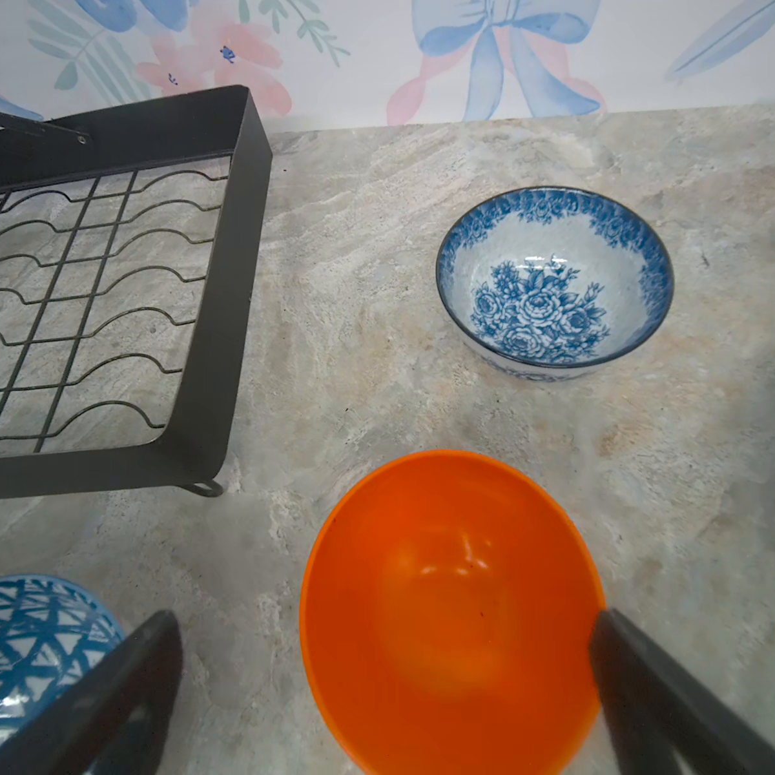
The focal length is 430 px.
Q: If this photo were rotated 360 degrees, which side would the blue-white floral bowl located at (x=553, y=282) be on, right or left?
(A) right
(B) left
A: A
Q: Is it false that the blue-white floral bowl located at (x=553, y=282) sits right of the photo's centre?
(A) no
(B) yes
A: A
